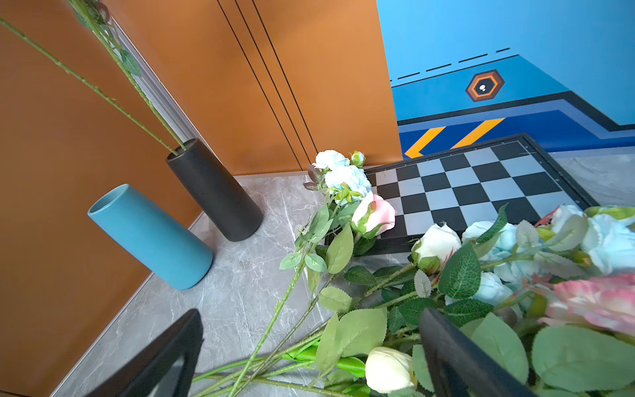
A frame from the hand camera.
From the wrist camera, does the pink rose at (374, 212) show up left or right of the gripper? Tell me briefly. Right.
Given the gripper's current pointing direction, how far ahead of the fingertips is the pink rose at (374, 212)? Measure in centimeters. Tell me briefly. Still 19.5 centimeters.
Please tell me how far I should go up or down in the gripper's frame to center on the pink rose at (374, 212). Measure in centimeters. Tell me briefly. The gripper should go 6.7 centimeters down.
